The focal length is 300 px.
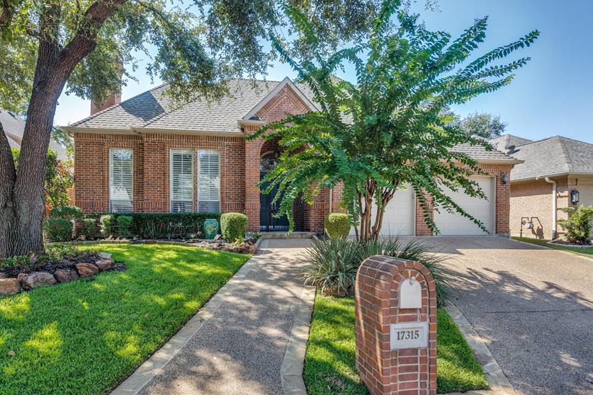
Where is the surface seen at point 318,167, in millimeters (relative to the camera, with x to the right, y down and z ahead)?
(325, -476, 4663)

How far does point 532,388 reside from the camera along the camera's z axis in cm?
302

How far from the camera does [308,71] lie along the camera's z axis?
482cm

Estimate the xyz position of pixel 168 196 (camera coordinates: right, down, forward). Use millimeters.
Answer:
(-4768, -49, 10698)

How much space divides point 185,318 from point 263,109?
8166 millimetres

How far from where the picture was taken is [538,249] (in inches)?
375

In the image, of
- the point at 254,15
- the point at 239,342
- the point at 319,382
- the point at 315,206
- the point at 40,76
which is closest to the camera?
the point at 319,382

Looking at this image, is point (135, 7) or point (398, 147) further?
point (135, 7)

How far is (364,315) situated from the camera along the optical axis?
2869mm

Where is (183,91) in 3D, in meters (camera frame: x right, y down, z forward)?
(-3.21, -3.01, 8.10)

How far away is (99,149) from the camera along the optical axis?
10.4 metres

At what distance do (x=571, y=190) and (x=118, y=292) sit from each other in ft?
53.9

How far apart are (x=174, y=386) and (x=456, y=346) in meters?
3.05

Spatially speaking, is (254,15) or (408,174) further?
(254,15)

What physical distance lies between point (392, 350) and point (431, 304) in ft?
1.71

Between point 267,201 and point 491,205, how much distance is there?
9158mm

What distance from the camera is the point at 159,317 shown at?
386 cm

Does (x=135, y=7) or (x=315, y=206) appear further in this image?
(x=315, y=206)

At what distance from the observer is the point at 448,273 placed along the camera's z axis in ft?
20.4

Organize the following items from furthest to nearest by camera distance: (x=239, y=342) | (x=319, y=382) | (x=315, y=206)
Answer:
1. (x=315, y=206)
2. (x=239, y=342)
3. (x=319, y=382)

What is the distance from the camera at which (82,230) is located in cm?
930

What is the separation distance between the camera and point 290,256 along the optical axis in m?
7.74

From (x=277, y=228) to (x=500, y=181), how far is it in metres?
9.26
